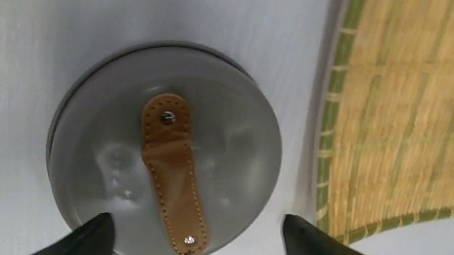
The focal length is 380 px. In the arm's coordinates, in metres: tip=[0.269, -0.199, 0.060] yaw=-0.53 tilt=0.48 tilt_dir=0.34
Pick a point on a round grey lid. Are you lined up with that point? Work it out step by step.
Round grey lid: pixel (99, 175)
Going straight down, the gripper lands at: (187, 200)
Offset right in the picture ≈ -0.035 m
Offset up in the picture ≈ 0.014 m
Picture right, in the arm's axes = (cos(yaw), sin(yaw)) = (cos(-0.53), sin(-0.53)) = (0.863, -0.506)
Picture up, in the arm's axes = (-sin(yaw), cos(yaw)) = (0.506, 0.863)
Move = offset right × picture right + offset up × picture up = -0.035 × (0.863, -0.506) + 0.014 × (0.506, 0.863) = (-0.023, 0.030) m
Goal = tip + move = (0.269, -0.199) + (-0.023, 0.030) = (0.246, -0.169) m
Length of the move = √((-0.023)² + 0.030²) = 0.038 m
Lined up (within 0.02 m)? 0.038 ≥ 0.02, so no
